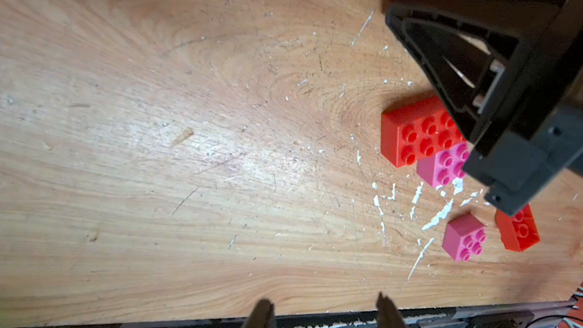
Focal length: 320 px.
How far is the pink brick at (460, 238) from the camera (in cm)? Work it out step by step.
Physical span ~ 4.2 cm
Edge pixels: (443, 247), (484, 228)
Span in pixels = sqrt((484 - 443)**2 + (247 - 228)**2) = 45 px
Distance = focal length * physical span / span in pixels = 320 * 4.2 / 45 = 29.9 cm
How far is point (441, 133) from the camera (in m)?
0.221
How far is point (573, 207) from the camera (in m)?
0.431
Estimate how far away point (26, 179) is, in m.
0.141
